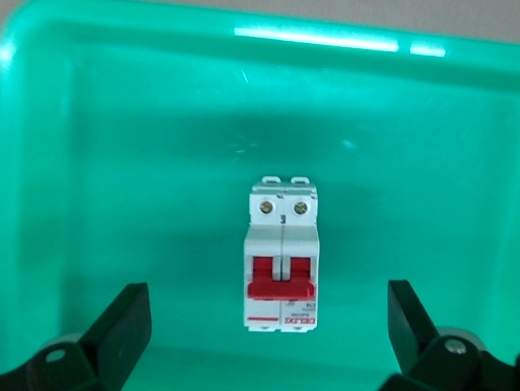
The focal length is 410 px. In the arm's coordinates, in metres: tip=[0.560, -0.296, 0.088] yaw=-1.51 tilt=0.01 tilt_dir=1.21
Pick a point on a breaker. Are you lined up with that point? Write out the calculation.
Breaker: at (283, 255)
Going straight down, the gripper lands at: (273, 257)
Gap right in the picture ≈ 0.005 m
Gap up in the picture ≈ 0.002 m
Picture right, in the arm's axes = (cos(yaw), sin(yaw)) = (cos(-1.51), sin(-1.51)) = (0.061, -0.998)
Picture up, in the arm's axes = (-sin(yaw), cos(yaw)) = (0.998, 0.061)
Move = gap right · picture right + gap up · picture up = 0.005 · (0.061, -0.998) + 0.002 · (0.998, 0.061) = (0.002, -0.005) m
Target = tip + move = (0.560, -0.296) + (0.002, -0.005) = (0.562, -0.301) m
Distance to move = √(0.002² + (-0.005)²) = 0.005 m
Lined up (within 0.02 m)? 0.005 < 0.02, so yes
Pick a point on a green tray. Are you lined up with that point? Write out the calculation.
Green tray: at (64, 150)
Going straight down, the gripper lands at: (273, 257)
Gap right in the picture ≈ -0.132 m
Gap up in the picture ≈ 0.046 m
Picture right, in the arm's axes = (cos(yaw), sin(yaw)) = (cos(-1.51), sin(-1.51)) = (0.061, -0.998)
Picture up, in the arm's axes = (-sin(yaw), cos(yaw)) = (0.998, 0.061)
Move = gap right · picture right + gap up · picture up = -0.132 · (0.061, -0.998) + 0.046 · (0.998, 0.061) = (0.038, 0.135) m
Target = tip + move = (0.560, -0.296) + (0.038, 0.135) = (0.598, -0.161) m
Distance to move = √(0.038² + 0.135²) = 0.140 m
Lined up (within 0.02 m)? 0.140 ≥ 0.02, so no
